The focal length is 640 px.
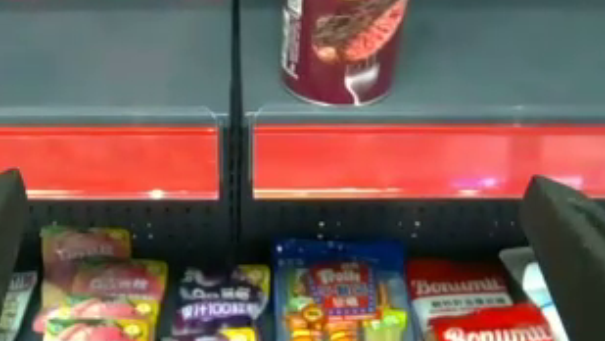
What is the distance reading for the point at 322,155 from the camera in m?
0.349

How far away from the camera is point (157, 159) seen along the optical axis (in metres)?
0.342

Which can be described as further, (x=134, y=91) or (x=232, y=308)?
(x=232, y=308)

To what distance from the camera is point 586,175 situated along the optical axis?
368mm

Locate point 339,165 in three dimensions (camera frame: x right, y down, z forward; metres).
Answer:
(0.019, -0.002, 0.351)

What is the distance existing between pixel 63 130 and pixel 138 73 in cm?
6.5

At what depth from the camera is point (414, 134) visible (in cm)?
34.9

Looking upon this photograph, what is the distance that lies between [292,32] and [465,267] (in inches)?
21.62

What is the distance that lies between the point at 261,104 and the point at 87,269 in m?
0.496

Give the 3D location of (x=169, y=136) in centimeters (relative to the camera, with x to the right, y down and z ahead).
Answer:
(-7.2, -1.8, 34.0)

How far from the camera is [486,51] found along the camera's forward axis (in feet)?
1.362

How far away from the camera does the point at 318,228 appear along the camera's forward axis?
80.7 cm

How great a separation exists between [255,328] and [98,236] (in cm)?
23.3

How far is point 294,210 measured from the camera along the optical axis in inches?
30.85

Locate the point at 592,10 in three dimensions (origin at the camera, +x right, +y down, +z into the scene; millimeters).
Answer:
(198, -109, 477)

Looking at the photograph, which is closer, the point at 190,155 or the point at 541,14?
the point at 190,155

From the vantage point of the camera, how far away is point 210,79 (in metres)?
0.378

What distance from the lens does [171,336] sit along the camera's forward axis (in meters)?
0.696

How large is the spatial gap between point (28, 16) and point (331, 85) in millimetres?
235

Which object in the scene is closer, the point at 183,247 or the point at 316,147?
the point at 316,147

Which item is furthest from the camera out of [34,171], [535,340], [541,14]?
[535,340]

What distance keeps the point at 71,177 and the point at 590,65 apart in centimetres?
31.1

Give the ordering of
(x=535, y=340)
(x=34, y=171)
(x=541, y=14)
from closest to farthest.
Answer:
(x=34, y=171) < (x=541, y=14) < (x=535, y=340)
